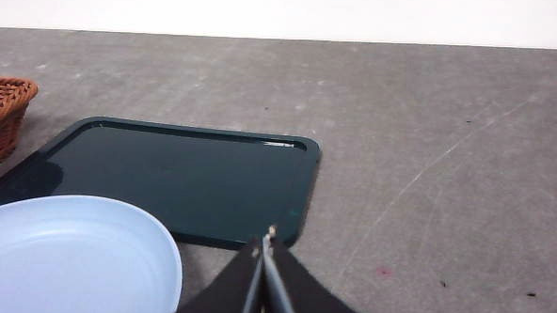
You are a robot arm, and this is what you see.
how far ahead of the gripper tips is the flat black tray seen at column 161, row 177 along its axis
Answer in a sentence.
The gripper's remaining advance to be level with the flat black tray seen at column 161, row 177 is 247 millimetres.
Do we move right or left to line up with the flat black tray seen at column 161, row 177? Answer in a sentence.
From the hand's current position, the flat black tray seen at column 161, row 177 is to the left.
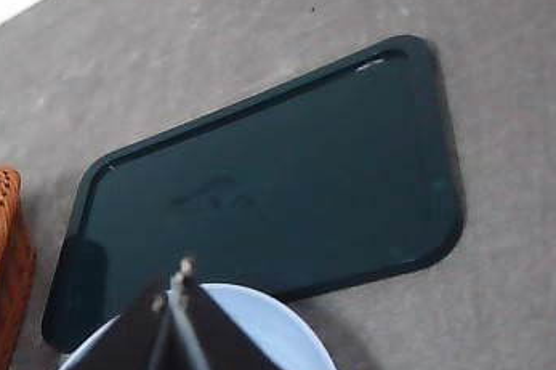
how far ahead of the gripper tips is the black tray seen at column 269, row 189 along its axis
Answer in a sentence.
The gripper's remaining advance to be level with the black tray seen at column 269, row 189 is 286 millimetres.
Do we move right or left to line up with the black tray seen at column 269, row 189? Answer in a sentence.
From the hand's current position, the black tray seen at column 269, row 189 is to the right.
